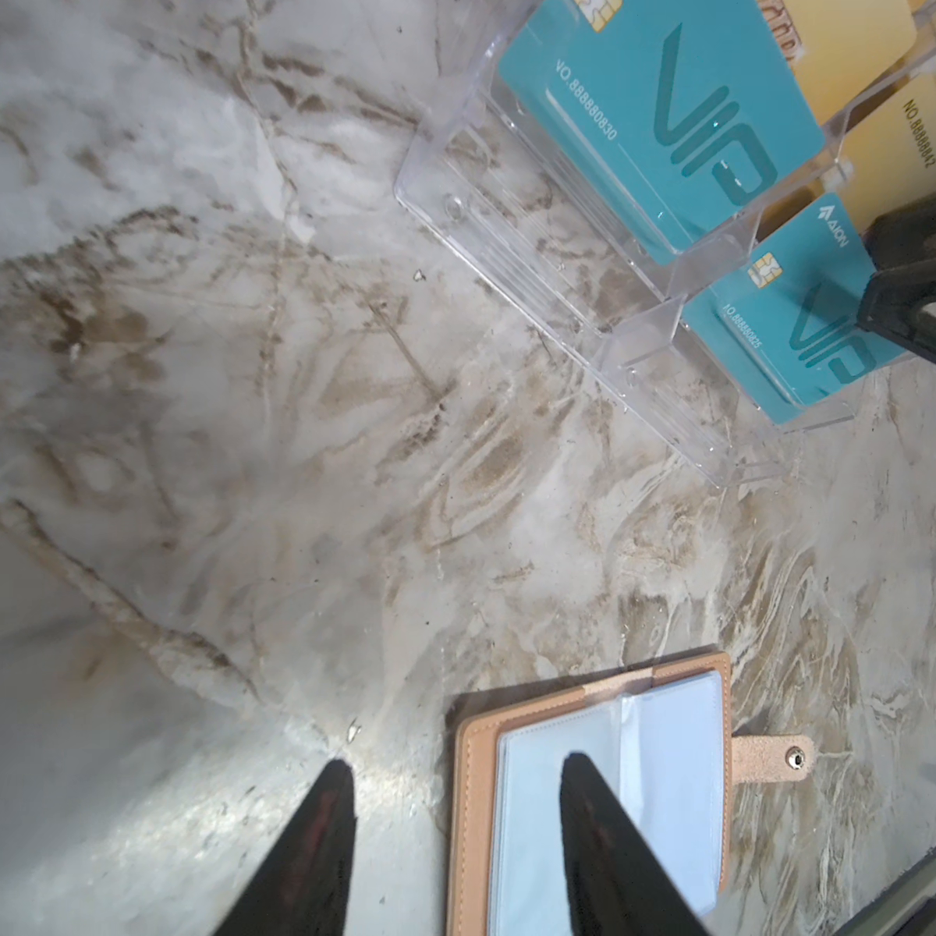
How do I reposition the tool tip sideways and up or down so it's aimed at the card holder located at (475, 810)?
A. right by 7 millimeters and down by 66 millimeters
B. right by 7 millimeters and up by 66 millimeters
A. right by 7 millimeters and down by 66 millimeters
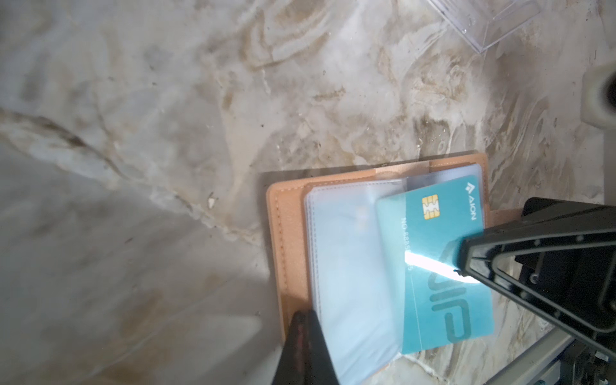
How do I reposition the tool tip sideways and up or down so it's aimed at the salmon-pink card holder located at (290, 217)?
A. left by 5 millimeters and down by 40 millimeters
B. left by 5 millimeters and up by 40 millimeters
B. left by 5 millimeters and up by 40 millimeters
